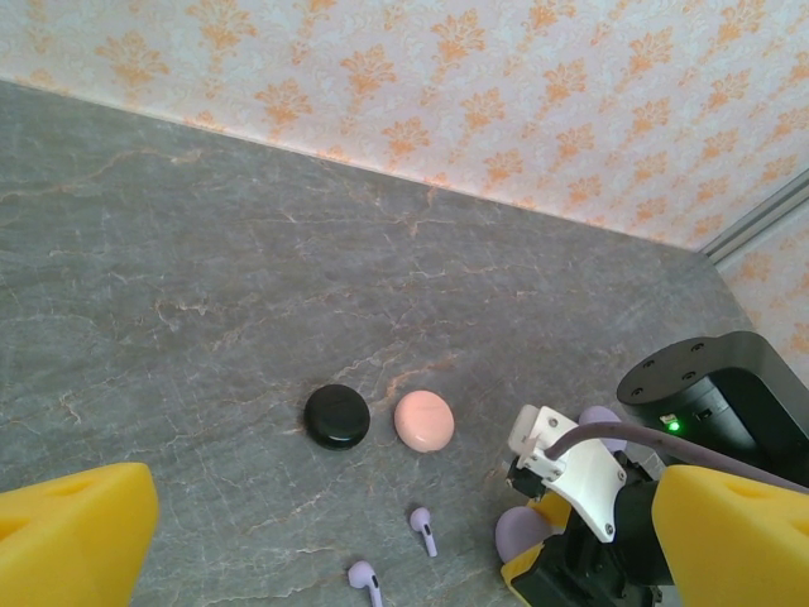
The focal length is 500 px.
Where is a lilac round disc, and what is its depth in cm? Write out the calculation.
Pixel: (521, 530)
Edges: (496, 543), (542, 516)
Span in pixels = sqrt((542 - 496)**2 + (543 - 516)**2) = 53 px
Real span ~ 4.2 cm
Depth = focal length * real span / span in pixels = 500 * 4.2 / 53 = 39.6 cm
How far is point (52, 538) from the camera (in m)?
0.068
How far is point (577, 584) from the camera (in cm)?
30.0
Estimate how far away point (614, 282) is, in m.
0.662
